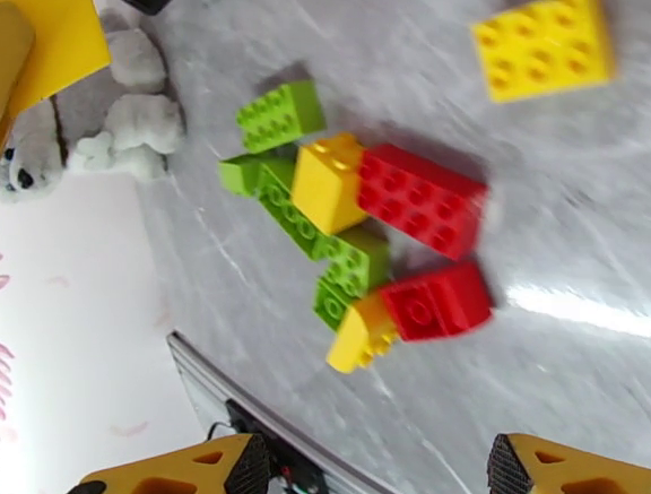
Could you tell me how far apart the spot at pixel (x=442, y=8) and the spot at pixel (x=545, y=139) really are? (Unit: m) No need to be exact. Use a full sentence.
The straight-line distance between the spot at pixel (x=442, y=8) and the spot at pixel (x=545, y=139) is 0.07 m.
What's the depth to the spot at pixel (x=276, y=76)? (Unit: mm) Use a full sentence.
The spot at pixel (x=276, y=76) sits 294 mm from the camera.
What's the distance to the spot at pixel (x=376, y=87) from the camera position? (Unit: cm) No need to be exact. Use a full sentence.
Measured from the camera, the spot at pixel (x=376, y=87) is 23 cm away.
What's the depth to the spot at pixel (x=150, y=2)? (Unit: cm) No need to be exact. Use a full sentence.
The spot at pixel (x=150, y=2) has a depth from the camera of 33 cm.
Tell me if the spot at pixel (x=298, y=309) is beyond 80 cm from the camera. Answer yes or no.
no
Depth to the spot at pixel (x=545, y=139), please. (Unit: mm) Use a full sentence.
The distance between the lens and the spot at pixel (x=545, y=139) is 175 mm.
